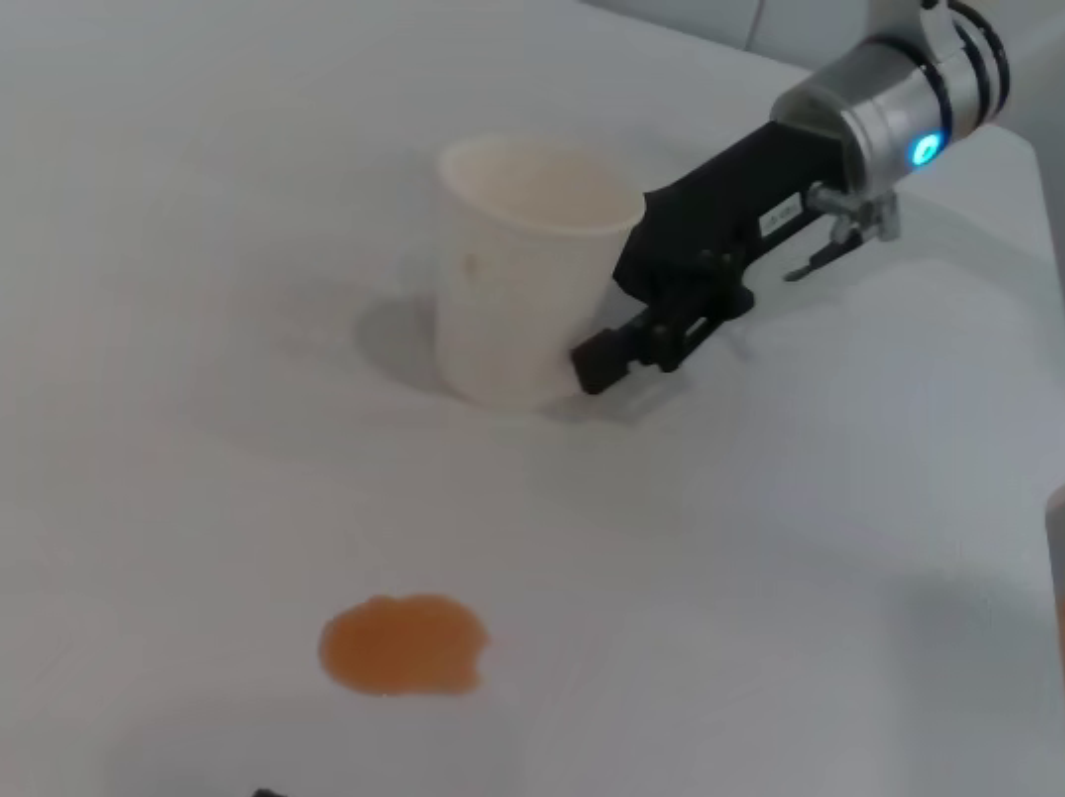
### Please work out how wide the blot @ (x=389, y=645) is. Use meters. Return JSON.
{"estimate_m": 0.047}

